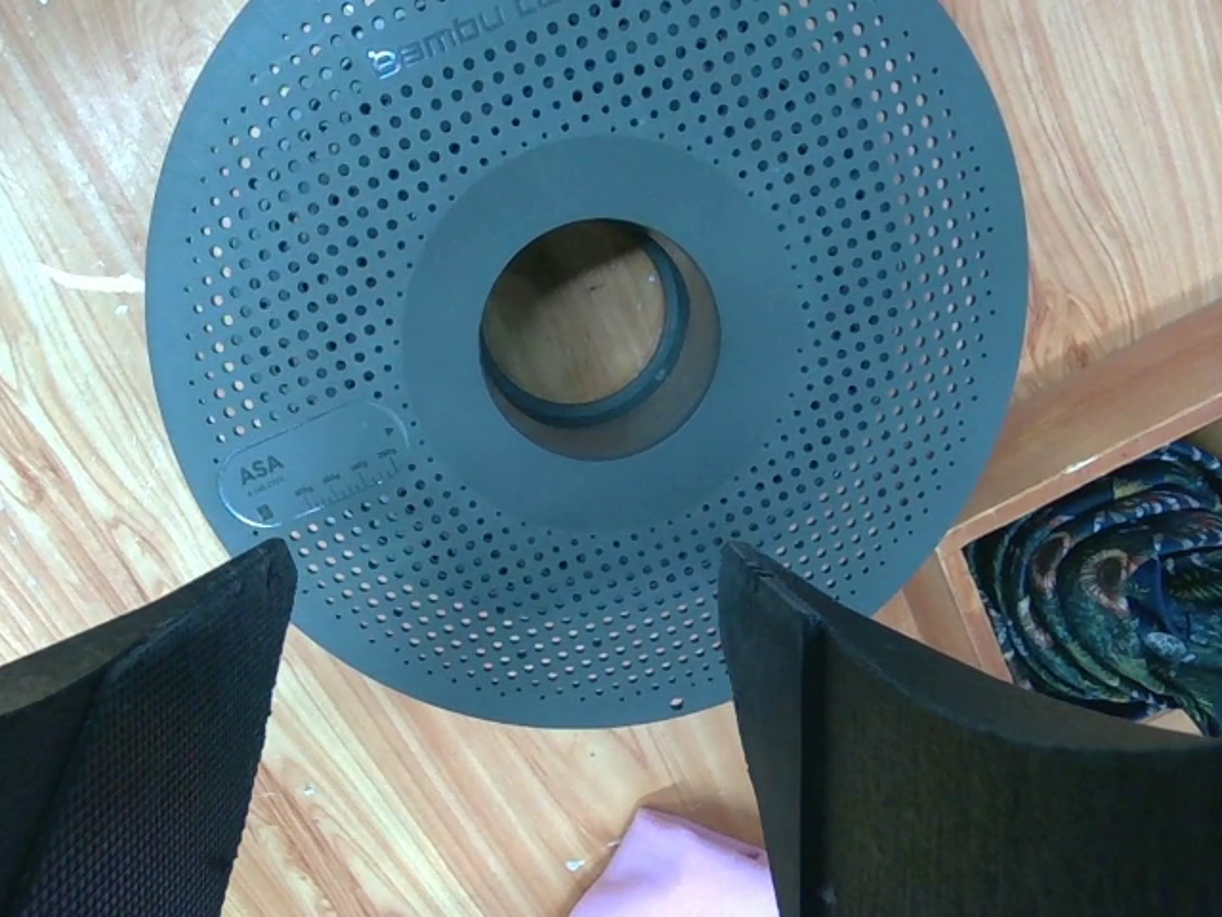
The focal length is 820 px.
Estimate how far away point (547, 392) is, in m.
0.255
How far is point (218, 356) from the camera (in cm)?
17.9
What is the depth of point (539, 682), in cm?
20.8
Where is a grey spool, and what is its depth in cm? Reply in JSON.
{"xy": [409, 132], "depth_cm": 16.9}
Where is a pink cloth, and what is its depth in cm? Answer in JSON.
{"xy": [686, 874], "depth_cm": 28.2}
